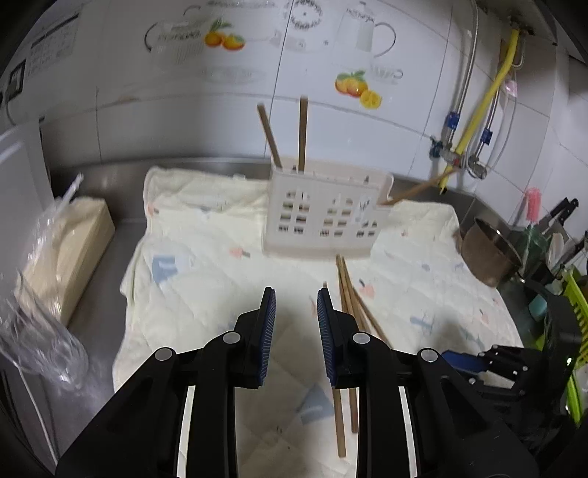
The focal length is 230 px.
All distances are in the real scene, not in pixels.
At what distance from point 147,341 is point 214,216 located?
234 mm

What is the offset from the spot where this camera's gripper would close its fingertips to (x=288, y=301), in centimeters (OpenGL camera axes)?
(-1.0, -4.9, -16.1)

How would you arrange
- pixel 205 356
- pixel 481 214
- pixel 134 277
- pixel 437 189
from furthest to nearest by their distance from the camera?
pixel 481 214 → pixel 437 189 → pixel 134 277 → pixel 205 356

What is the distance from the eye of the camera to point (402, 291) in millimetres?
338

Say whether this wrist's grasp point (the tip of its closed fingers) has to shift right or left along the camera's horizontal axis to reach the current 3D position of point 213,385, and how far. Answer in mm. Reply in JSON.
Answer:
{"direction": "left", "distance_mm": 25}

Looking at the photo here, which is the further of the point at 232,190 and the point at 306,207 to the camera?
the point at 232,190

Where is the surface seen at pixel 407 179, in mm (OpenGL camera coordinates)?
(250, 132, -456)

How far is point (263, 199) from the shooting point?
0.379m

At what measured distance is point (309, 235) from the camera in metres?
0.333

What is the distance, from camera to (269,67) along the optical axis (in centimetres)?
28.2

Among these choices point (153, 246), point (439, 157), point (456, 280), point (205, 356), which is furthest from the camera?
point (439, 157)

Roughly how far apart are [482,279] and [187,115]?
685 millimetres

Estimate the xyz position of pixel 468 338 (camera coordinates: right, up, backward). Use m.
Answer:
(0.287, -0.168, -0.267)

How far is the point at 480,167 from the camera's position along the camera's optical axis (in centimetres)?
40.9

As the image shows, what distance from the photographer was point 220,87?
28.7 centimetres

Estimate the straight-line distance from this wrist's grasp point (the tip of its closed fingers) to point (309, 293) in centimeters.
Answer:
18.4

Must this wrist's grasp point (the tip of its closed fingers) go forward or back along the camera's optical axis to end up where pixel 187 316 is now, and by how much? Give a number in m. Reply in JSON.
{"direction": "forward", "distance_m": 0.108}

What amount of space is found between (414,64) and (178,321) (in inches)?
22.79

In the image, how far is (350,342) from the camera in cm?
7.4

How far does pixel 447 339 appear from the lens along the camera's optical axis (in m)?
0.267

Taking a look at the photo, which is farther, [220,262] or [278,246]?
[278,246]

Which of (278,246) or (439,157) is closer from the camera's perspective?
(278,246)

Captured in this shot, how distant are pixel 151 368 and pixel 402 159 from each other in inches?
20.75

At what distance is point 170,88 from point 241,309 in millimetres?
354

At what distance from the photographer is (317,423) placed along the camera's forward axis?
6.71 inches

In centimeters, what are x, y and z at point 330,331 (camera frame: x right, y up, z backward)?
(1.4, -3.7, -8.4)
